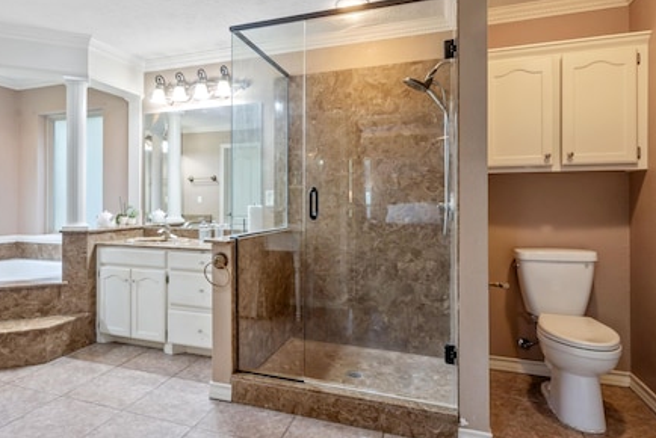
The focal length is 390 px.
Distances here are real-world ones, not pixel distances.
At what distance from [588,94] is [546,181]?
567 mm

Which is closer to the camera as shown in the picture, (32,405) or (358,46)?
(32,405)

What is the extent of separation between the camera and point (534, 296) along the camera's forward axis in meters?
2.62

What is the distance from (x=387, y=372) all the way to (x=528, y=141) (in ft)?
5.52

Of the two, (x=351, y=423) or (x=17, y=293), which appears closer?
(x=351, y=423)

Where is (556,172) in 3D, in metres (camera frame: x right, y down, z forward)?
(1.43, -0.30, 2.70)

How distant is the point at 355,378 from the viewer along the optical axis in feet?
8.21

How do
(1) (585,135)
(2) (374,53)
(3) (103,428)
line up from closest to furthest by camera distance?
(3) (103,428), (1) (585,135), (2) (374,53)

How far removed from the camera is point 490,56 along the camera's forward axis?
2528 mm

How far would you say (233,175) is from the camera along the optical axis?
2.83 meters

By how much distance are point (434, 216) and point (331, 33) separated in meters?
1.50

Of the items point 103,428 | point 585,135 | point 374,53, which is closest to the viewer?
point 103,428

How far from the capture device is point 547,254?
261 cm

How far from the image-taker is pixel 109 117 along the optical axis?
11.7ft

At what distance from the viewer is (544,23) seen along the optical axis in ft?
8.87

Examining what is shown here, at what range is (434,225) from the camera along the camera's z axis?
2866mm

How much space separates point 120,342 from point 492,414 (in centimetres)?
268

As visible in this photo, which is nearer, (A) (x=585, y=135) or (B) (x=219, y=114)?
(A) (x=585, y=135)

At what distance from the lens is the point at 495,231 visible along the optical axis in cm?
282

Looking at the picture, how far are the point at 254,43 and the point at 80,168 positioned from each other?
1.72 m

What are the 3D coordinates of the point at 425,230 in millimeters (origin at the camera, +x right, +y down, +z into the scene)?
(664, 74, 2901)

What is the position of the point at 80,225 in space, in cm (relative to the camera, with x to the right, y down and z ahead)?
(-201, 5, 294)

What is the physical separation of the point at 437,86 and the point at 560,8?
3.06ft
